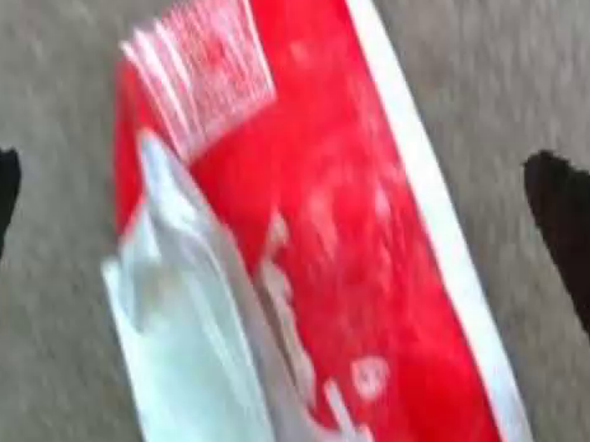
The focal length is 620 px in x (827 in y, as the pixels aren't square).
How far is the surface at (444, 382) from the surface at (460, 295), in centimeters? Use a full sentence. Measured point to point, the surface at (444, 382) and the surface at (460, 295) are 1.5cm apart.
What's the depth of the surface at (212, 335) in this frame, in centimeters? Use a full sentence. From where the picture was taken, the surface at (212, 335) is about 13.5cm away.
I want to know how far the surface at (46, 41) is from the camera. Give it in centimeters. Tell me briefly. The surface at (46, 41) lies at roughly 15.4cm from the camera.
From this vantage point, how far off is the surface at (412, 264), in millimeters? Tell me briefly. The surface at (412, 264) sits 143mm from the camera.
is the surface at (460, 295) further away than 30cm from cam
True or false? false
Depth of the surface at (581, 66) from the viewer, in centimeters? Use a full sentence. In camera coordinates, the surface at (581, 66) has a depth of 16.7cm.
